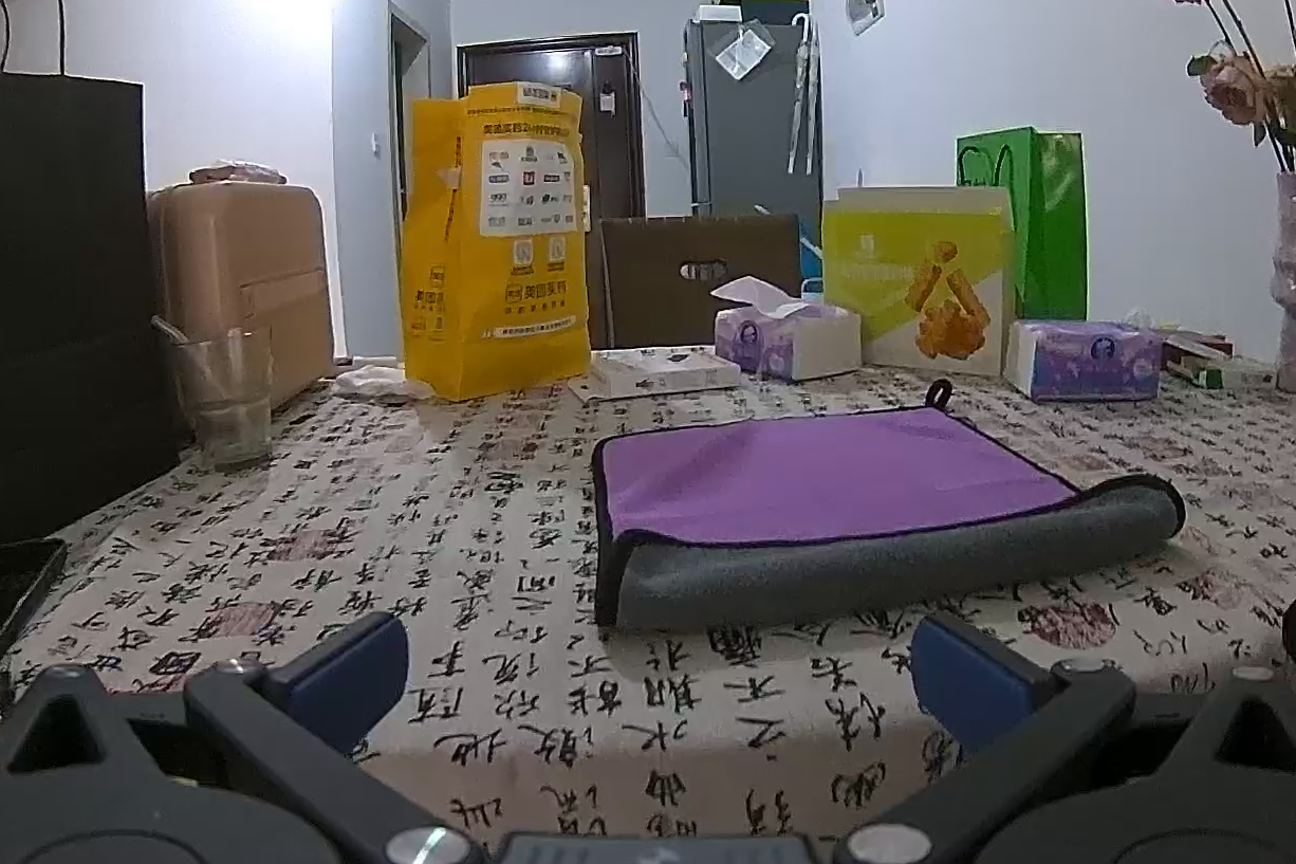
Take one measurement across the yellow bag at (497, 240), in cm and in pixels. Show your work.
True size ≈ 18.9 cm
Endpoints: (401, 242), (583, 239)
Apparent size = √((583 - 401)² + (242 - 239)²) = 182 px
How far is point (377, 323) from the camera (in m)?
3.369
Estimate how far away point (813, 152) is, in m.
3.271
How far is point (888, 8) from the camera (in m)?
2.175
